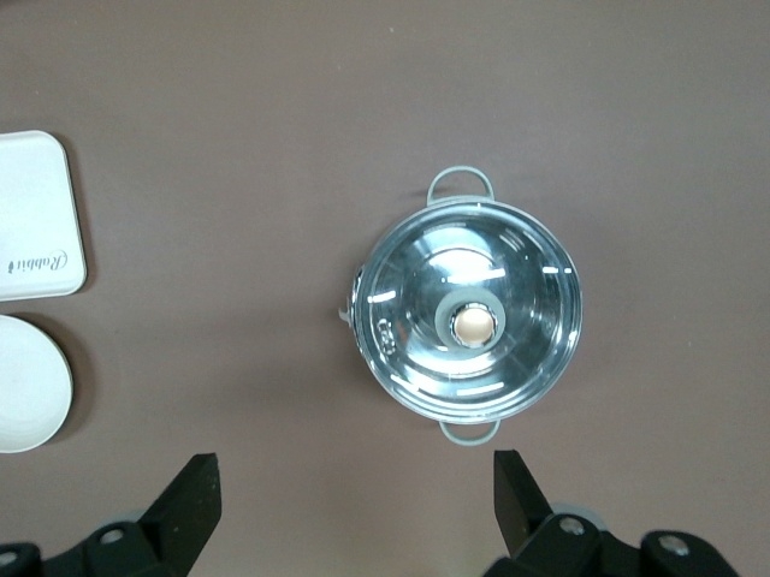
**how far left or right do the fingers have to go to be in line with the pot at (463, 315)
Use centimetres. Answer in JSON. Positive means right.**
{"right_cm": 8.5}

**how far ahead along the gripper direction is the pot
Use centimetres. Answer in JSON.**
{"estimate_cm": 28.0}

